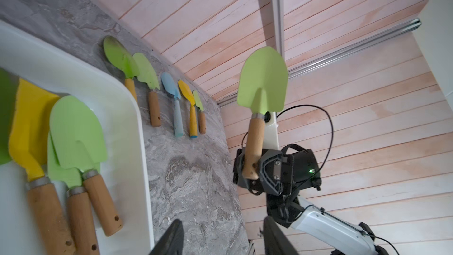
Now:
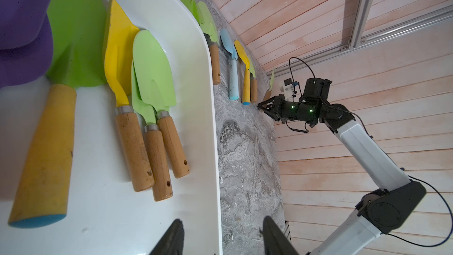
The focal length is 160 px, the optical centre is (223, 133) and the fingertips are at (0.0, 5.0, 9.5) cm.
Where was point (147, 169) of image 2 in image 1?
[65, 240]
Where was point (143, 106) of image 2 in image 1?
[64, 171]
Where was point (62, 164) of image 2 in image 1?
out of view
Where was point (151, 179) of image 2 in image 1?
[71, 249]
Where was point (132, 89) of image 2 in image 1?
[49, 157]
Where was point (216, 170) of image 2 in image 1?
[149, 219]
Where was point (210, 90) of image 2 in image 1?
[141, 143]
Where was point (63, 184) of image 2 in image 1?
out of view
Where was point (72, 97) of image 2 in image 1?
out of view
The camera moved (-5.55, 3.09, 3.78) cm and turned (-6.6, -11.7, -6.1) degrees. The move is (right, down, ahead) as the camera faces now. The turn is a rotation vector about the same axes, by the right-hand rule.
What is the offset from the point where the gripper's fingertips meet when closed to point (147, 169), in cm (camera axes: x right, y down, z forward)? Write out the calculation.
In image 1: (65, 240)
Lens distortion: small
Corrected for the turn = (65, 240) rotated by (6.6, 11.7, 6.1) degrees = (119, 190)
Shift in x = 119 - 147 = -28 px
Pixels from centre = 119 - 223 = -104 px
Depth = (focal length × move right - pixels from centre × move ahead) / shift = (160 × (-5.55) - (-104) × 3.78) / (-28) = (-888 - (-393.12)) / (-28) = -494.88 / (-28) = 17.7 cm
Right of the camera ≈ -8.5 cm
Down from the camera ≈ 3.7 cm
From the fingertips = (right, down, depth) - fingertips = (-8.5, 3.7, 17.7) - (0.0, 5.0, 9.5) = (-8.5, -1.3, 8.2) cm
Between the fingers? no
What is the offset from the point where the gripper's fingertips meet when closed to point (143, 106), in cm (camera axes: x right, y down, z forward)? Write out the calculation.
In image 1: (64, 171)
Lens distortion: small, but non-square pixels can throw off triangulation
Depth by eye ≈ 19.5 cm
Right of the camera = (x - centre x) × depth / focal length = (143 - 223) × 19.5 / 160 = -9.8 cm
Down from the camera = (y - centre y) × depth / focal length = (106 - 133) × 19.5 / 160 = -3.3 cm
From the fingertips = (right, down, depth) - fingertips = (-9.8, -3.3, 19.5) - (0.0, 5.0, 9.5) = (-9.8, -8.3, 10.0) cm
Between the fingers? no
